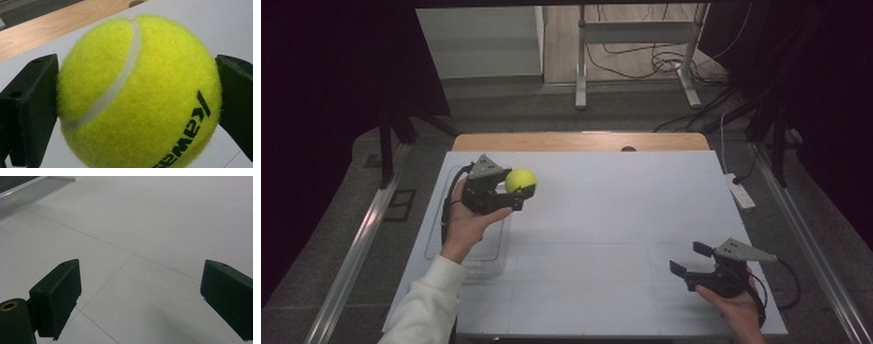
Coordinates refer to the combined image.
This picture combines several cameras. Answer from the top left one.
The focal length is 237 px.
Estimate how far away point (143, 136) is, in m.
0.080
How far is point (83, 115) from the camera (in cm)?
8.6
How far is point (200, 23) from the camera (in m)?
0.434
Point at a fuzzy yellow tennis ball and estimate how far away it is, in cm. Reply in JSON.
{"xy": [137, 96], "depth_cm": 7.7}
